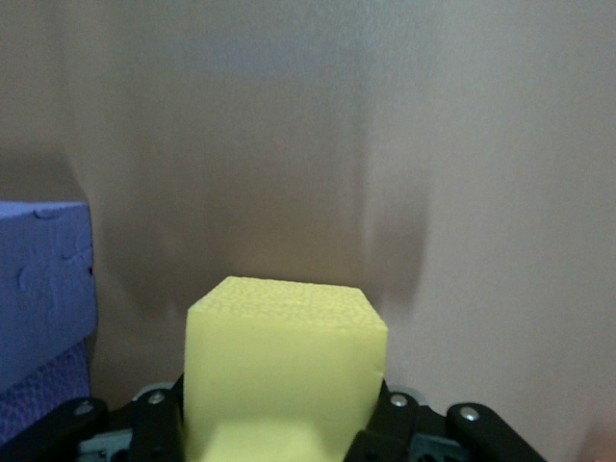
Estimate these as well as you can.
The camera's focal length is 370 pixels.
the yellow block located at (283,366) z distance from camera (cm) = 10.8
distance from camera to the spot at (228,216) (cm) = 16.7
sensor-to-spot at (100,209) distance (cm) = 16.8
camera depth of the spot at (575,32) (cm) = 14.9
the spot at (25,174) observed depth (cm) = 16.6
the spot at (543,100) range from camera (cm) = 15.4
